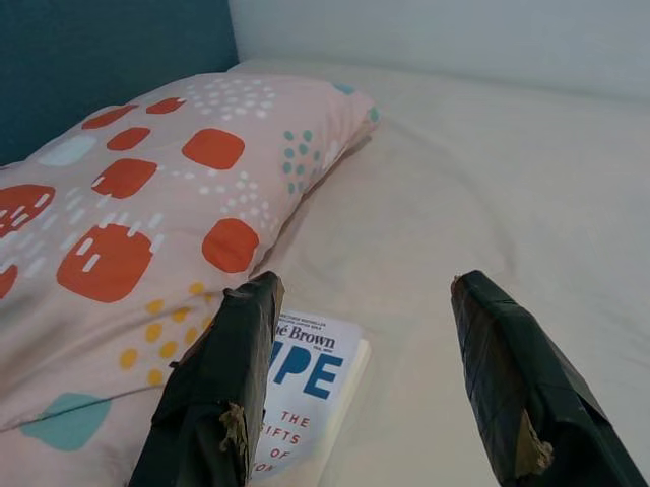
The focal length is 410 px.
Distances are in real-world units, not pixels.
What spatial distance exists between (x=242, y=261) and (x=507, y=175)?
1.320 ft

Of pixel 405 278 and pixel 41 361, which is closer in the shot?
pixel 41 361

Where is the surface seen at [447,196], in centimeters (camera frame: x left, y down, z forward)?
(-16.6, -5.9, 56.3)

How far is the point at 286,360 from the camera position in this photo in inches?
15.35

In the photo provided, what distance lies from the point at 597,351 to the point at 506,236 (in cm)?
16.2

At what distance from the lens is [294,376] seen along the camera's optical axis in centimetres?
37.6

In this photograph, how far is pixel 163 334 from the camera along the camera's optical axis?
0.34 meters

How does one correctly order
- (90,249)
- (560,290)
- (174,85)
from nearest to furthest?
(90,249)
(560,290)
(174,85)

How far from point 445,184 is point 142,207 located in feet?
1.30

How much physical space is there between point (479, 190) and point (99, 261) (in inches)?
18.40

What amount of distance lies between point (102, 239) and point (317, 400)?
0.23m

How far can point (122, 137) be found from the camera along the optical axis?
1.485 ft

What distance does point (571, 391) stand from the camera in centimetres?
6.4

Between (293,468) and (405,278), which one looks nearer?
(293,468)

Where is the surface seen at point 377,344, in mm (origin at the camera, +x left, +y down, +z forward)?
(-51, 103, 406)

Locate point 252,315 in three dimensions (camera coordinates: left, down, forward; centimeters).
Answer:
(1.4, 1.5, 8.1)

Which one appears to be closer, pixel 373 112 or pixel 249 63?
pixel 373 112

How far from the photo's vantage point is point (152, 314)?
0.34 m

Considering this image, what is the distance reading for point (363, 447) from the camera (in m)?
0.34

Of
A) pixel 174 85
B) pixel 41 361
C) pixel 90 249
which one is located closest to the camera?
pixel 41 361

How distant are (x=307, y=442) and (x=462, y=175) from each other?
0.42 m

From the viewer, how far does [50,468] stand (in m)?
0.27

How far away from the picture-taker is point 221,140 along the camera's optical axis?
0.45 meters
